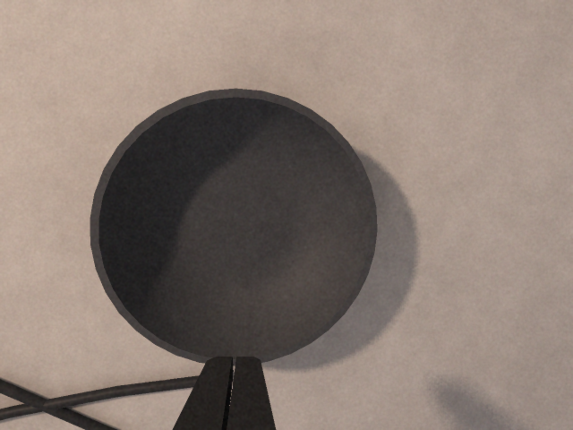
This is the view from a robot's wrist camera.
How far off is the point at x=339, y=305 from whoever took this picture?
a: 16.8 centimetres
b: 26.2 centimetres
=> a: 16.8 centimetres
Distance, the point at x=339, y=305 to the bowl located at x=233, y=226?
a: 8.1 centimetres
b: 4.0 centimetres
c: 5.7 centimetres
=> c: 5.7 centimetres
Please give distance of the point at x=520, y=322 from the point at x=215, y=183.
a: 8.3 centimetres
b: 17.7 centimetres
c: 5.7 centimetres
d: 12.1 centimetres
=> b: 17.7 centimetres
